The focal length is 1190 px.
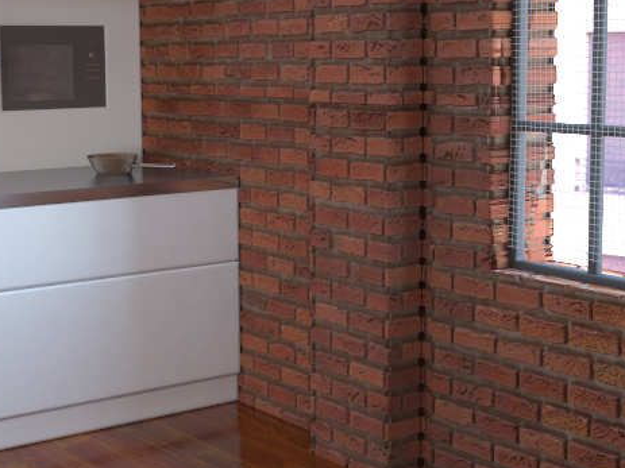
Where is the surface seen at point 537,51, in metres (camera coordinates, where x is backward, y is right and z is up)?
(-3.45, 0.65, 0.53)

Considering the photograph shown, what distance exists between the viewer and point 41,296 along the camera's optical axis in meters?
3.97

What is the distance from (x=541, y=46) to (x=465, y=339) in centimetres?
88

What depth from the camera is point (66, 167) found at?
4.72 meters

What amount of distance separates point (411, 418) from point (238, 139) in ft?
4.23

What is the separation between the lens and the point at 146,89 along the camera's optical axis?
4.89 metres

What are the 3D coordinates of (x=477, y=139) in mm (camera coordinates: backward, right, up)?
(-3436, 471, 273)

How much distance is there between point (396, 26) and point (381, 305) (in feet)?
2.75

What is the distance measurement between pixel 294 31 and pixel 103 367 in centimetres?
135

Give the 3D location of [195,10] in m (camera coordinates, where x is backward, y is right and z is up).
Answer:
(-4.53, -0.45, 0.87)

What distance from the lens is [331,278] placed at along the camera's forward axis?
3.82 metres

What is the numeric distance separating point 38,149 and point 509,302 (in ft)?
7.04

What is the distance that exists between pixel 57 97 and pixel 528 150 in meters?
2.07

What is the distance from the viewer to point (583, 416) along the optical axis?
10.6ft

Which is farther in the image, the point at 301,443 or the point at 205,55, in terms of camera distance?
the point at 205,55

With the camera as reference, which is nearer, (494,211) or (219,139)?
(494,211)

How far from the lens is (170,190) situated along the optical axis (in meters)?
4.23

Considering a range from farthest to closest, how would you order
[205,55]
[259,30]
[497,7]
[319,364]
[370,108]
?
[205,55], [259,30], [319,364], [370,108], [497,7]

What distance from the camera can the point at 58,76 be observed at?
15.3 feet

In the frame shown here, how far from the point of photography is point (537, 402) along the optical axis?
3.35m

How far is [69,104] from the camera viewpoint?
4.72 m

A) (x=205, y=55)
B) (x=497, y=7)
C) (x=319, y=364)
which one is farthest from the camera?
(x=205, y=55)

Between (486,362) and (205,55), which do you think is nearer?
(486,362)
